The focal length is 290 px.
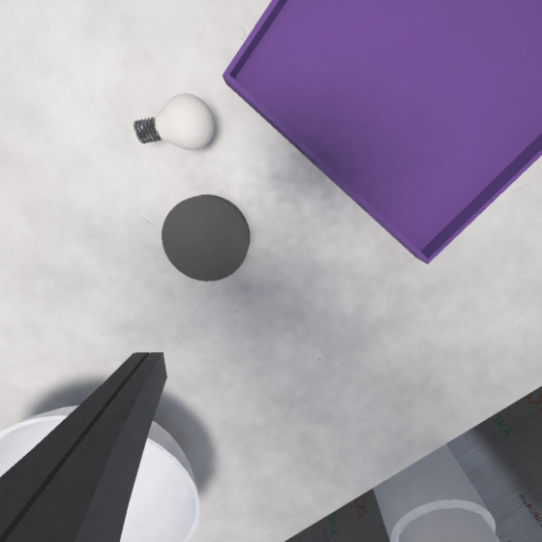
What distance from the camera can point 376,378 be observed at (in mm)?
221

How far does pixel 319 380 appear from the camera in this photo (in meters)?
0.221

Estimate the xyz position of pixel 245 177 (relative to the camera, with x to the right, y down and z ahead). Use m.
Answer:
(-0.015, -0.056, 0.174)

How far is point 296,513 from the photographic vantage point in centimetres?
26.9

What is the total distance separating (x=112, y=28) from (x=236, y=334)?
19.0 centimetres

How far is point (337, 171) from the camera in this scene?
6.70 inches

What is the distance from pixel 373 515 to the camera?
0.484m

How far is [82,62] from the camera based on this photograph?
155 mm

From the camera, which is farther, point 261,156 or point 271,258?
point 271,258

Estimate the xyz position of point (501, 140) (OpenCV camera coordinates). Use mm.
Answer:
(131, -74, 165)

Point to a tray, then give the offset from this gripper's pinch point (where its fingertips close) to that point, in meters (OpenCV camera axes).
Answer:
[403,103], offset (0.108, -0.119, 0.071)

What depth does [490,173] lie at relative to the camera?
170 millimetres

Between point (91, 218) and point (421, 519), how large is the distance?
34.0cm

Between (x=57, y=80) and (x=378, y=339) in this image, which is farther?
(x=378, y=339)

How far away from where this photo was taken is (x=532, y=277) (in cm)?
19.4

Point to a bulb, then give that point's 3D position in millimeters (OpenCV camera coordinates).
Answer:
[179, 123], at (-45, -72, 141)

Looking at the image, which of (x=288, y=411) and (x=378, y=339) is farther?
(x=288, y=411)

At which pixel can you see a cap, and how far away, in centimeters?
(205, 237), 17.2 centimeters

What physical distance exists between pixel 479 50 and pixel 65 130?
230 mm

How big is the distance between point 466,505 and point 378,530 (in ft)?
1.036
